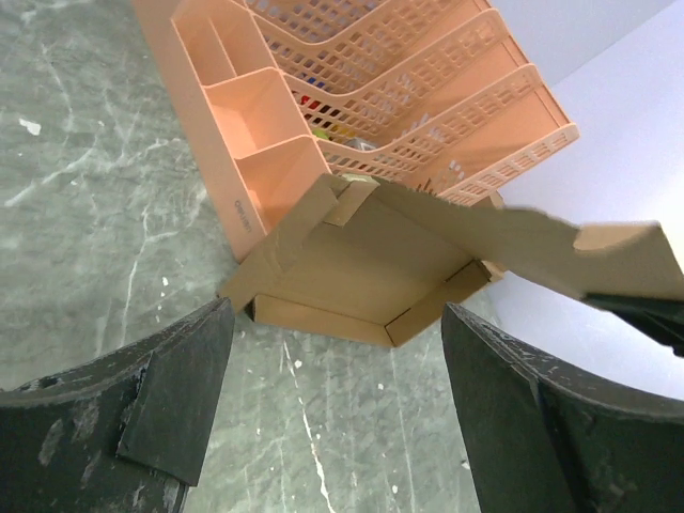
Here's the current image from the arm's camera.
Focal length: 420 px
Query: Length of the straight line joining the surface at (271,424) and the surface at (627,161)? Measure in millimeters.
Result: 807
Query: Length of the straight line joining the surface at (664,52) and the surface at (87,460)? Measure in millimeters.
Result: 1023
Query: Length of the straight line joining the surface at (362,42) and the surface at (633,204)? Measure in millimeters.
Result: 581
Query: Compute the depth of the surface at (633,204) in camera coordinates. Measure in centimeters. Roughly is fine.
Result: 76
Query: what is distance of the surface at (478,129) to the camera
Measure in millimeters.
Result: 548
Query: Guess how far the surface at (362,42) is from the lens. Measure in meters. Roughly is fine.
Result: 0.54
